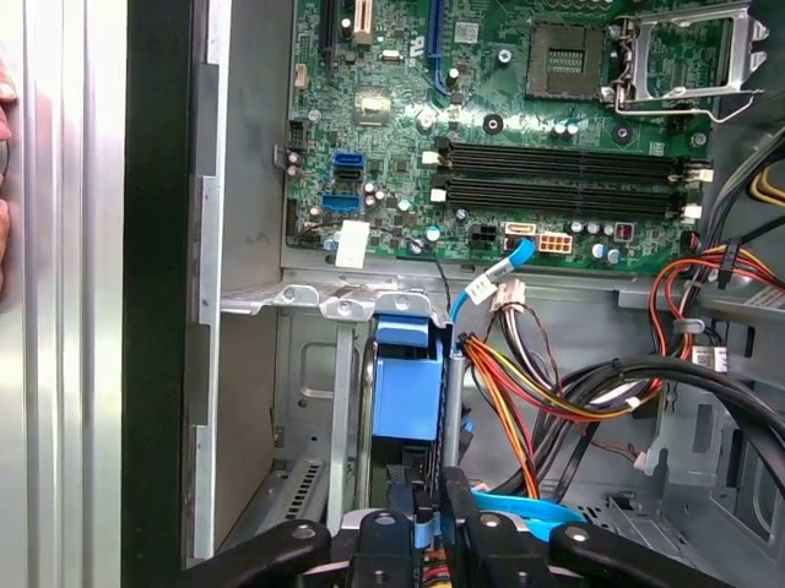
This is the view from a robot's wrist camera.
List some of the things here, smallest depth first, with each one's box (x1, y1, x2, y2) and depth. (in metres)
blue plastic drive bracket: [373, 315, 444, 441]; 0.159 m
black cable bundle: [579, 356, 785, 495]; 0.204 m
metal CPU socket bracket: [608, 1, 769, 123]; 0.273 m
black RAM slot: [319, 0, 339, 77]; 0.277 m
black RAM slot: [437, 137, 684, 185]; 0.283 m
black RAM slot: [437, 178, 682, 218]; 0.285 m
green motherboard: [285, 0, 727, 273]; 0.287 m
white cable connector: [491, 279, 526, 312]; 0.293 m
metal computer case: [184, 0, 785, 586]; 0.316 m

